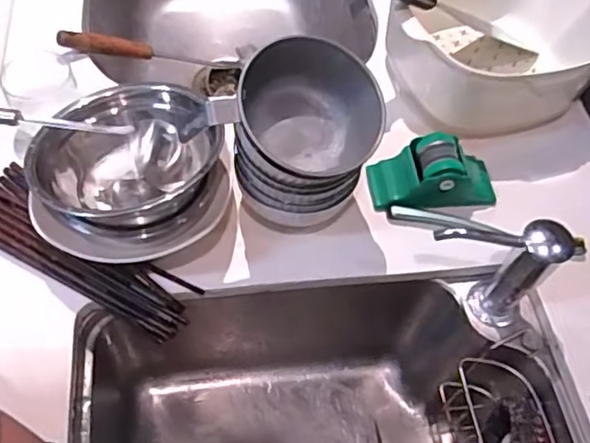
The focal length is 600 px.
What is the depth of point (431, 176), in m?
0.568
